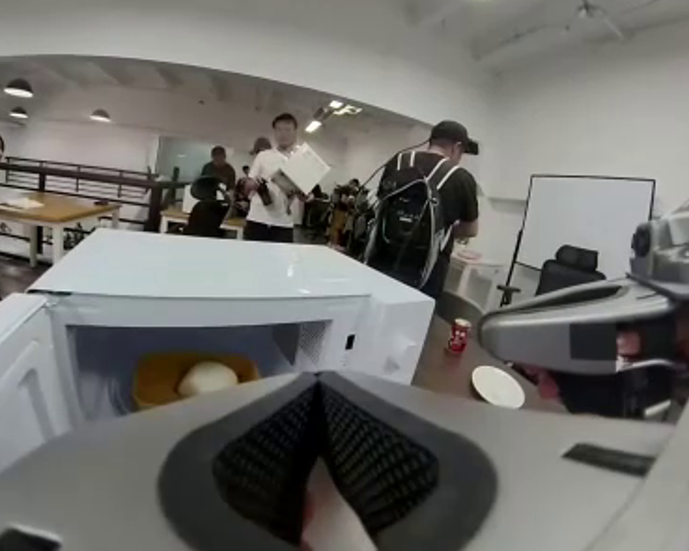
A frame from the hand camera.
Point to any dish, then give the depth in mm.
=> (159,380), 322 mm
